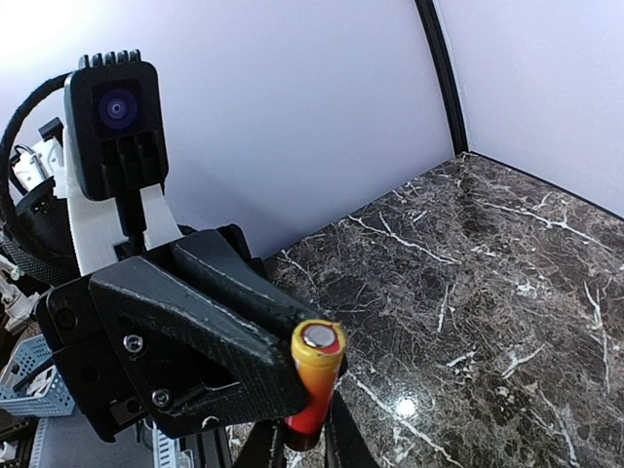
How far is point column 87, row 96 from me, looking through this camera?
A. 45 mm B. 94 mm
B. 94 mm

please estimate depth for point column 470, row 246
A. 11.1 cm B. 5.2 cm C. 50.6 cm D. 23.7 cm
C. 50.6 cm

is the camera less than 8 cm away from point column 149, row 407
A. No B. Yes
A. No

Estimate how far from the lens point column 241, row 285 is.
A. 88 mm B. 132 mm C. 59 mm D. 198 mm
A. 88 mm

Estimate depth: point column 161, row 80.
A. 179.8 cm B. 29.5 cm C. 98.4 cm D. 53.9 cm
D. 53.9 cm

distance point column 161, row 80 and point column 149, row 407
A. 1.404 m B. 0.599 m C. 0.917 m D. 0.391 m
B. 0.599 m

